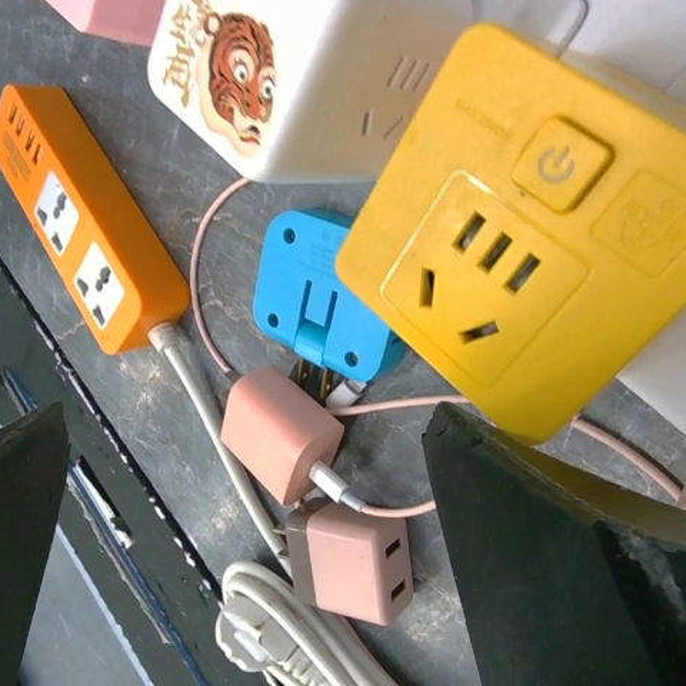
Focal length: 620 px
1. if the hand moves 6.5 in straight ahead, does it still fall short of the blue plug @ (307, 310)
No.
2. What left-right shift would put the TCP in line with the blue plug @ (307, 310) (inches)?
Measured sideways from the fingers, the position of the blue plug @ (307, 310) is 0.9 in right.
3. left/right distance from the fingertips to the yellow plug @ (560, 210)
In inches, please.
Centering the tool tip on the yellow plug @ (560, 210) calls for a sideways translation of 2.1 in right.
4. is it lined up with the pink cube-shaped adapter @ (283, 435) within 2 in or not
No.
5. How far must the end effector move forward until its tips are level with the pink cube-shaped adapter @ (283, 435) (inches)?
Only counting the approach direction, the pink cube-shaped adapter @ (283, 435) is forward of the fingertip plane by 1.7 in.
